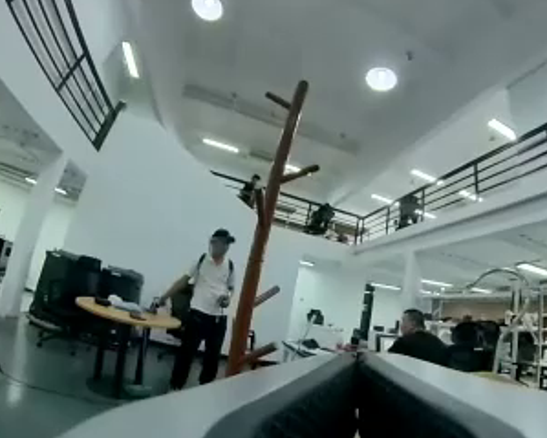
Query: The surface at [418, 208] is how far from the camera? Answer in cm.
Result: The camera is 563.1 centimeters from the surface at [418, 208].
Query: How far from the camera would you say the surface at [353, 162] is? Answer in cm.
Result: I'd say 836.8 centimeters.
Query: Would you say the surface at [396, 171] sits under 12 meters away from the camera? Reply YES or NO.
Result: YES
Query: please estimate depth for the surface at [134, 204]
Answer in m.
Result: About 4.771 meters from the camera.
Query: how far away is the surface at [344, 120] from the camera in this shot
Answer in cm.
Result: Approximately 694.2 centimeters.
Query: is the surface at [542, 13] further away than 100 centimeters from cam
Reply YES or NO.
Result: YES
